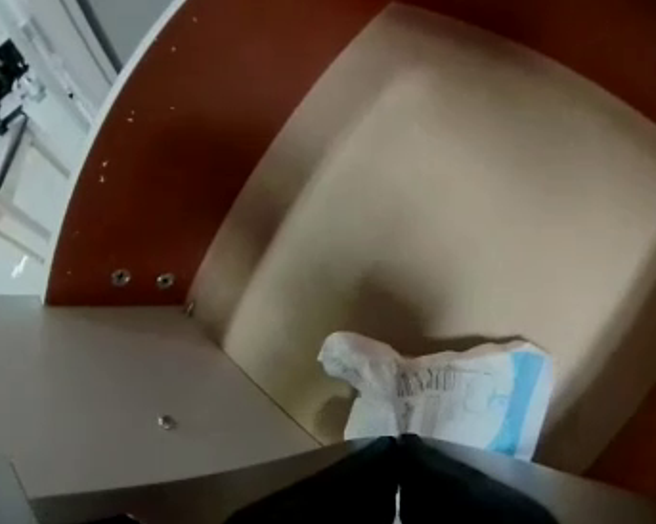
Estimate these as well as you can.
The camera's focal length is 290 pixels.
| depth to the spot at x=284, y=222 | 0.198 m. |
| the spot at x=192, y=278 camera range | 0.223 m. |
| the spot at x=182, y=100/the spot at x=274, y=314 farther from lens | The spot at x=274, y=314. |
